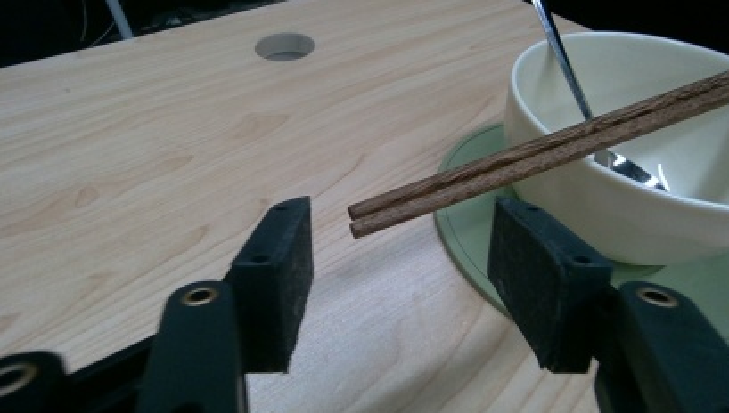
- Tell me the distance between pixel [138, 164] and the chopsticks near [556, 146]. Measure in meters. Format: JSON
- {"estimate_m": 0.221}
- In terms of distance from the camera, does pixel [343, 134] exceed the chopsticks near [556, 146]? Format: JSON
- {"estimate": true}
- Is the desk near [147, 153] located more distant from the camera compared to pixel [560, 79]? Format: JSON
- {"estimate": true}
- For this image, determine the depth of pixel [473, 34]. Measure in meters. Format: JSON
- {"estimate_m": 0.344}
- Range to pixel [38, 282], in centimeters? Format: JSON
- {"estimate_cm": 17.5}
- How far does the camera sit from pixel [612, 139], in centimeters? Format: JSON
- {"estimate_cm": 12.8}
